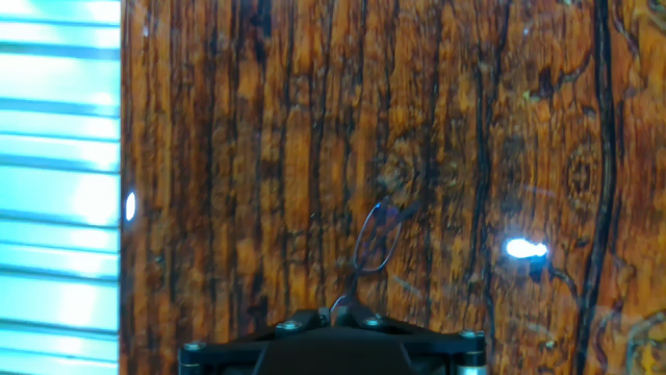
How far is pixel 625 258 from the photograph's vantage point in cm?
31.7

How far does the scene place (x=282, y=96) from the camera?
32.7 centimetres

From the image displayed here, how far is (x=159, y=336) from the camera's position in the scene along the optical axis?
1.121ft

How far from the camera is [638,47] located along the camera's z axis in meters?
0.309

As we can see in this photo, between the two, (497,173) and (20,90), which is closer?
(497,173)

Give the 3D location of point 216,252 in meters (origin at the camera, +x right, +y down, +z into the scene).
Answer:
(-0.086, 0.042, 0.336)

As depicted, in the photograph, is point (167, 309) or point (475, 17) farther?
point (167, 309)

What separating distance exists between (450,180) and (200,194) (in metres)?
0.175

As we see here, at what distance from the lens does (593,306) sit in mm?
320

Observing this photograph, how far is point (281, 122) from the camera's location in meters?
0.328

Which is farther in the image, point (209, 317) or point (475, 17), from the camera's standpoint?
point (209, 317)

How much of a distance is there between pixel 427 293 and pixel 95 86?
27.6 cm

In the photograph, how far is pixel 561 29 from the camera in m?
0.312

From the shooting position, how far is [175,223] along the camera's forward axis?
0.337 meters

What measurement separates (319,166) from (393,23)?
10.9 cm

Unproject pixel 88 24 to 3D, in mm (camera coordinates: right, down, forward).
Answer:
(-176, -120, 334)

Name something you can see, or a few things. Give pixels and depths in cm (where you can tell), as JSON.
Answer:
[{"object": "leg", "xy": [346, 294], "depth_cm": 33.1}, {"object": "glasses", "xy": [377, 234]}]

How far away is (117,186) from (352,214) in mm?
170
